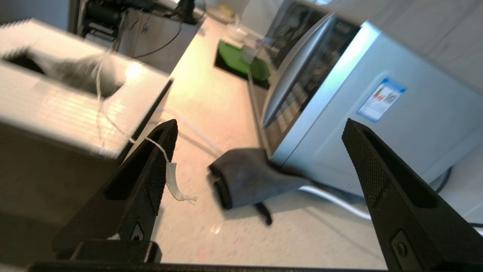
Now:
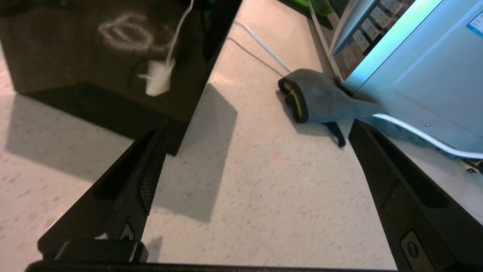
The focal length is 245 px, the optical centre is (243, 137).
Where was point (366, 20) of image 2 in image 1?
[284, 102]
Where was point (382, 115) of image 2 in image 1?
[307, 187]
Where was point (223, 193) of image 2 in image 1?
out of view
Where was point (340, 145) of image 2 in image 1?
[268, 223]
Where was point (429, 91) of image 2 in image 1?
[343, 160]
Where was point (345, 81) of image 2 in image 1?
[271, 156]
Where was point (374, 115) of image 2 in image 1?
[299, 188]
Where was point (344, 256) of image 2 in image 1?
out of view
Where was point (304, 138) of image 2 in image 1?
[232, 223]
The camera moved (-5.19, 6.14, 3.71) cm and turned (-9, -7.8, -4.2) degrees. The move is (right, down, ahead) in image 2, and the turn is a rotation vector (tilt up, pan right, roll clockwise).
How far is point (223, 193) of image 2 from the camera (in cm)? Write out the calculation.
In image 1: out of view, so can't triangulate
Depth ~ 19.4 cm
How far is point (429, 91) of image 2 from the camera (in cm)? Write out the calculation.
In image 1: (343, 160)
Lens distortion: small
Corrected for the turn = (343, 160) rotated by (9, 7.8, 4.2) degrees = (383, 131)
Parallax in x = 383 - 429 = -46 px
Pixels from centre = 383 - 243 = 140 px
Depth = (focal length * move right - pixels from centre * move ahead) / parallax = (245 * (-5.19) - 140 * 3.71) / (-46) = (-1271.55 - 519.4) / (-46) = -1790.95 / (-46) = 38.9 cm
